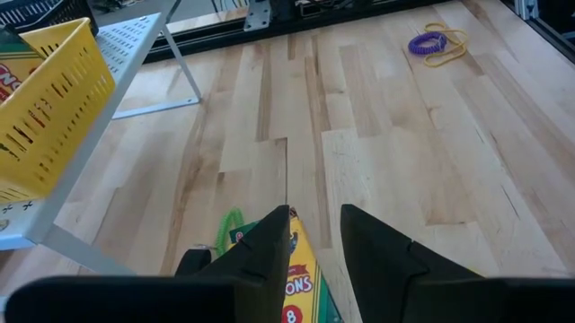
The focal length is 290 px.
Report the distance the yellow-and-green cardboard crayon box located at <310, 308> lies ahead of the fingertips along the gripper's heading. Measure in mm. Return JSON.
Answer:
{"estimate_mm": 82}
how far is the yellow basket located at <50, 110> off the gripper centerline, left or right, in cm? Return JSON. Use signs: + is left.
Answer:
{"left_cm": 17.6}
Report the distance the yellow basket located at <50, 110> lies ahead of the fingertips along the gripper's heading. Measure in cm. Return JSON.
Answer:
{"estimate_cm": 10.3}
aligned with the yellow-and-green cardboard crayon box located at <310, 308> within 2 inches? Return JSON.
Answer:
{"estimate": false}
